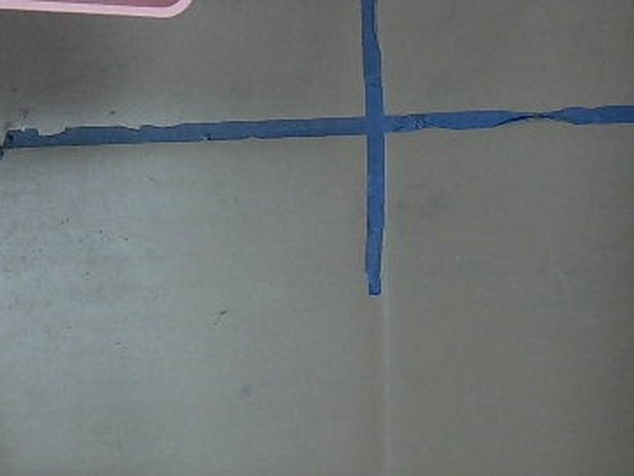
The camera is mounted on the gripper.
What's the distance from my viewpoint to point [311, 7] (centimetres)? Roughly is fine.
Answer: Approx. 44 centimetres
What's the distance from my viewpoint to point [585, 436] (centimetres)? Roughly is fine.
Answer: Approx. 51 centimetres
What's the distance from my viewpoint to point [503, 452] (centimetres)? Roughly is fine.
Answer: Approx. 51 centimetres
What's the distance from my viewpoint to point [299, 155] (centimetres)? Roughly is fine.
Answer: Approx. 46 centimetres
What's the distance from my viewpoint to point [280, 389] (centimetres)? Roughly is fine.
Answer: Approx. 51 centimetres
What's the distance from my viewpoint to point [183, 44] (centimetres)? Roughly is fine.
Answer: Approx. 45 centimetres
